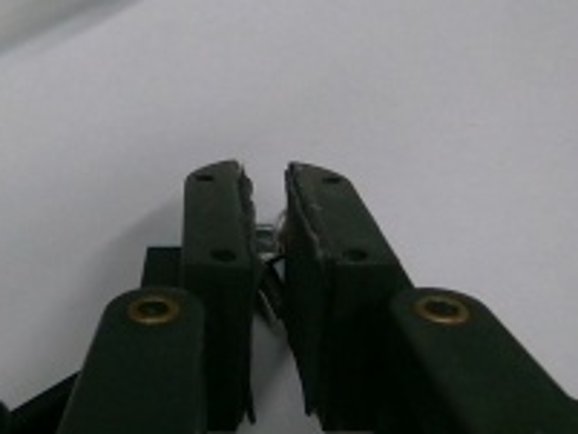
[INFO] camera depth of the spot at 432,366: 2.5in.
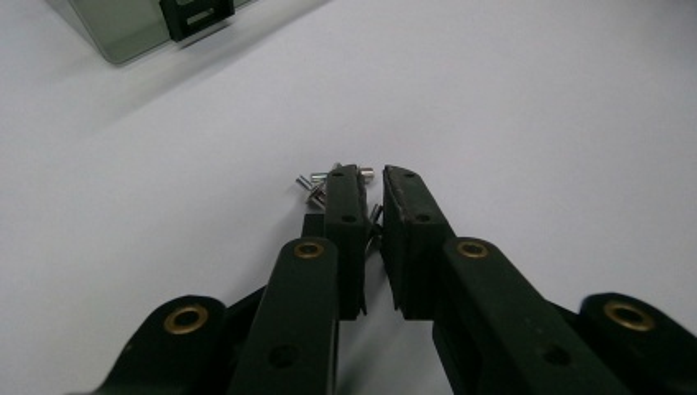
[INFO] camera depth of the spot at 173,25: 5.2in.
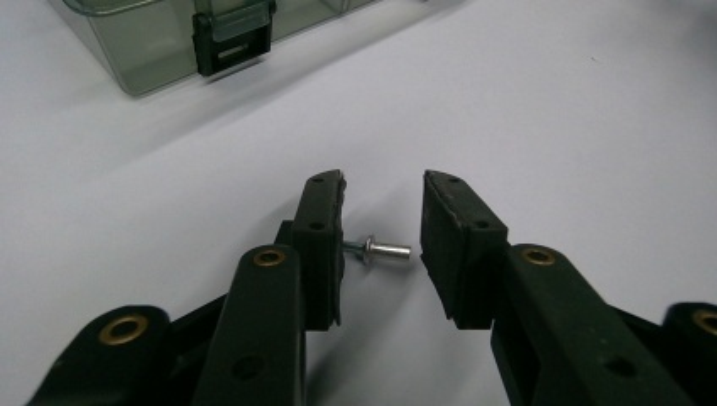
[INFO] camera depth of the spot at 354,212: 4.6in.
